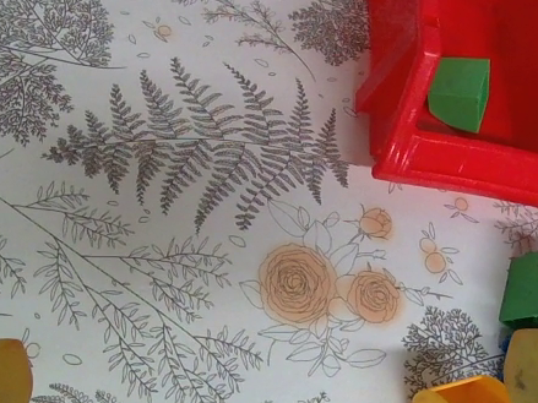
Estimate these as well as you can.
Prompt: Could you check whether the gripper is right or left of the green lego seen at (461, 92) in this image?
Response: Left

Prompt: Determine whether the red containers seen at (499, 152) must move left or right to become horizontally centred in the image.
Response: Left

